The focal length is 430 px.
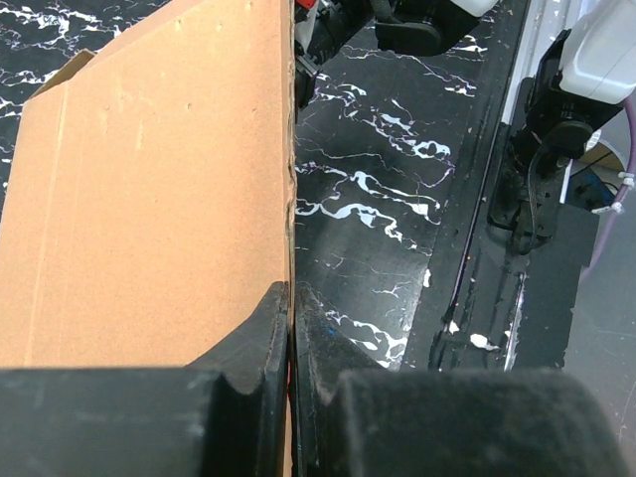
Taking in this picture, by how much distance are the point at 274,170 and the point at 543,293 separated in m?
0.40

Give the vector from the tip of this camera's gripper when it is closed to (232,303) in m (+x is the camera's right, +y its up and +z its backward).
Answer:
(-0.024, -0.006, -0.017)

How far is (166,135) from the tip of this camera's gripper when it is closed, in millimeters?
120

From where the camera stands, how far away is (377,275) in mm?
472

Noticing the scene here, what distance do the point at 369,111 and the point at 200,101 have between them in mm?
356

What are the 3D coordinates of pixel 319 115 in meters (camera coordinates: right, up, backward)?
(0.001, 0.151, -0.530)

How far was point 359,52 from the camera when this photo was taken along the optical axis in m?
0.56

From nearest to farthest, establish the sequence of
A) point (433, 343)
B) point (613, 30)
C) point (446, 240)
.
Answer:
point (613, 30)
point (433, 343)
point (446, 240)

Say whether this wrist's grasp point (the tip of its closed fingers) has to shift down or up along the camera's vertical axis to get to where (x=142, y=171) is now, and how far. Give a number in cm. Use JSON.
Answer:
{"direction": "up", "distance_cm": 5.4}

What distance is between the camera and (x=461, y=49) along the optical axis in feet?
1.84

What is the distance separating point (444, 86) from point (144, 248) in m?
0.46

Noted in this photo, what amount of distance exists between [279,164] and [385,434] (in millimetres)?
149

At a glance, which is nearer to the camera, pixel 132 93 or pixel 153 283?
pixel 153 283

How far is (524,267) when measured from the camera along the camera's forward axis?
1.559 feet

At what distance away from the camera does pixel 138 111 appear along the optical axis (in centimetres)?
23.4

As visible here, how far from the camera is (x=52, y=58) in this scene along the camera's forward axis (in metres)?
0.56

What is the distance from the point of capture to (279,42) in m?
0.19

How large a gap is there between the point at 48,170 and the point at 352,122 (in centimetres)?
35.2

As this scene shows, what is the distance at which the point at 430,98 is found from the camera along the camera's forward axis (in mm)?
540

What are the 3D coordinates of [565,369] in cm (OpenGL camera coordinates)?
(25.1, -13.3, -44.3)

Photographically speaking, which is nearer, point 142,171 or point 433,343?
point 142,171

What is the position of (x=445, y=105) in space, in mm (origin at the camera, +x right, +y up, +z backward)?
(157, 163, -537)

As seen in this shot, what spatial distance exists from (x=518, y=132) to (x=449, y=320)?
0.23 m

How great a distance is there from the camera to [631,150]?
0.51 meters

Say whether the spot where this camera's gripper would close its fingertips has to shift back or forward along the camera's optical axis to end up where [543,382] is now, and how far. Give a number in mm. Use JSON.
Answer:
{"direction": "back", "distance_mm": 115}

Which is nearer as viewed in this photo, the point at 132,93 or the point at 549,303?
the point at 132,93

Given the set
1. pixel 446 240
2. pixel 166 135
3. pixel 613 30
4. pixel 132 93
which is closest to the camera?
pixel 166 135
